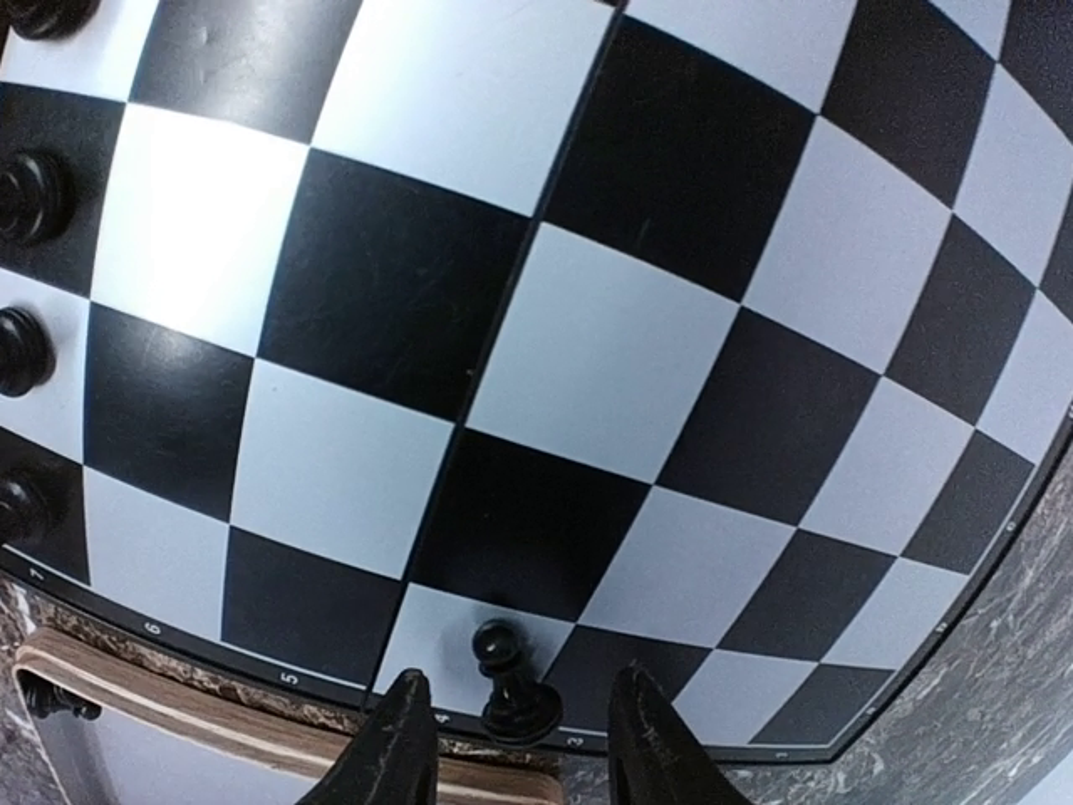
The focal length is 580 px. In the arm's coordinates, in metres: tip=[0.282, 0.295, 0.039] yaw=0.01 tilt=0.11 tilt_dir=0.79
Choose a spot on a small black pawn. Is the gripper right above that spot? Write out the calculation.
Small black pawn: pixel (523, 711)
Spot straight below the gripper: (522, 687)
Error right in the image ≈ 0.000 m
Error up in the image ≈ -0.004 m
Image right, in the arm's axes = (cos(yaw), sin(yaw)) = (cos(0.01), sin(0.01)) = (1.000, 0.010)
Image up, in the arm's axes = (-sin(yaw), cos(yaw)) = (-0.010, 1.000)
Move = error right · image right + error up · image up = 0.000 · (1.000, 0.010) + (-0.004) · (-0.010, 1.000) = (0.000, -0.004) m
Target = tip + move = (0.282, 0.295) + (0.000, -0.004) = (0.282, 0.291) m
Distance to move = √(0.000² + (-0.004)²) = 0.004 m
Lined up (within 0.02 m)? 0.004 < 0.02, so yes
